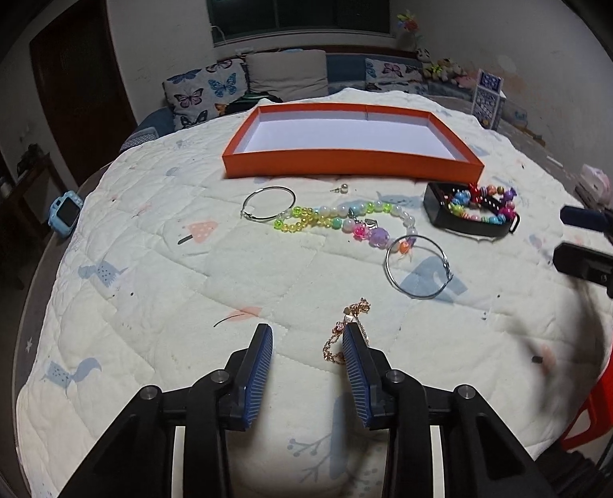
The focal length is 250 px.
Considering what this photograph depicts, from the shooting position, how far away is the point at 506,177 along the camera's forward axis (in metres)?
0.249

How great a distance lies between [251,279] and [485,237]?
0.671 feet

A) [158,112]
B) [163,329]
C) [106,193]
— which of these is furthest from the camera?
[158,112]

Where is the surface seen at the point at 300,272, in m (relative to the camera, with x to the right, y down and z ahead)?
(-0.004, 0.017, 0.170)

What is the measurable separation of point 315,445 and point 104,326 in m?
0.185

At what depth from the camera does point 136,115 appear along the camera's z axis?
4.778 ft

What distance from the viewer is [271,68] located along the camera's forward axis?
144.3 cm

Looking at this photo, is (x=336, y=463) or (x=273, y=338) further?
(x=273, y=338)

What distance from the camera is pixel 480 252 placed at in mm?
169

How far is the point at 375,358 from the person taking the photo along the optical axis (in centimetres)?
8.7

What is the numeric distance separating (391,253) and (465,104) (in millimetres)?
754

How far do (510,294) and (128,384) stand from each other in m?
0.288

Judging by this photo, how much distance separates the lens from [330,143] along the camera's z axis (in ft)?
1.001

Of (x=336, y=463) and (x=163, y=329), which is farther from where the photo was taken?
(x=163, y=329)

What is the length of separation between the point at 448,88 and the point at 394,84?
51.6 cm

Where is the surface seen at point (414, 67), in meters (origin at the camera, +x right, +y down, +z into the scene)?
(1.011, -1.751, 1.695)

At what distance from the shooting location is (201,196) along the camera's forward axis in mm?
245

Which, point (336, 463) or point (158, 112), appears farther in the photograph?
point (158, 112)

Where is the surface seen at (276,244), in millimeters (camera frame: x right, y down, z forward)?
(-23, -4, 189)

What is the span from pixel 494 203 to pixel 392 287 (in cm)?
16.2

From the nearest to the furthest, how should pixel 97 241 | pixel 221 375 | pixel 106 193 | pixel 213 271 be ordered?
pixel 221 375 < pixel 213 271 < pixel 97 241 < pixel 106 193

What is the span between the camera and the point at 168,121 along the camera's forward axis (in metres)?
1.333

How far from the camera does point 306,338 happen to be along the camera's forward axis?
138 mm
